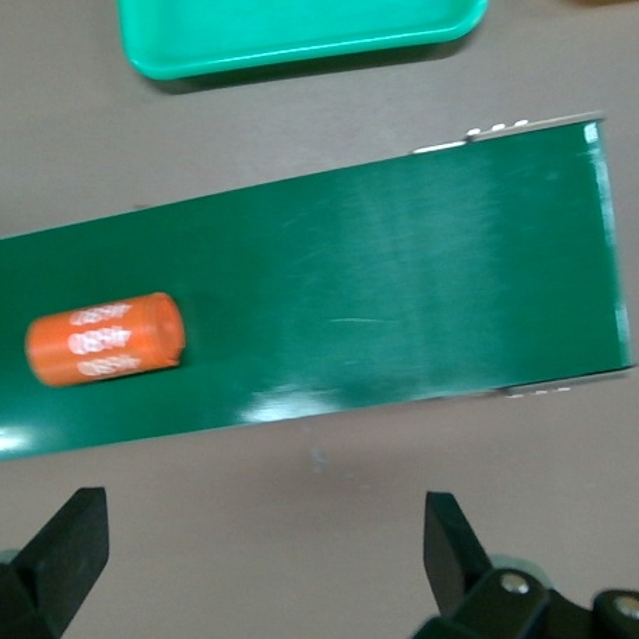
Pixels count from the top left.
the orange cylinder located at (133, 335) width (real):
44 millimetres
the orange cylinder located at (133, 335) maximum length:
94 millimetres
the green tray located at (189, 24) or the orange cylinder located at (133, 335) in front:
the orange cylinder
